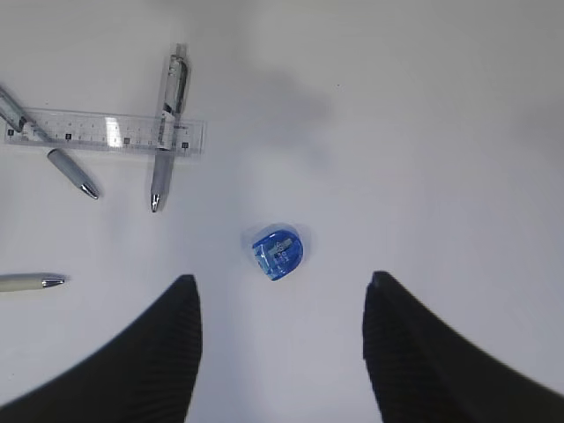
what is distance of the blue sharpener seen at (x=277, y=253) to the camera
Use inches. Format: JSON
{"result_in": 14.3}
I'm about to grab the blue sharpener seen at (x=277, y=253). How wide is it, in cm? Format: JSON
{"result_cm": 4.1}
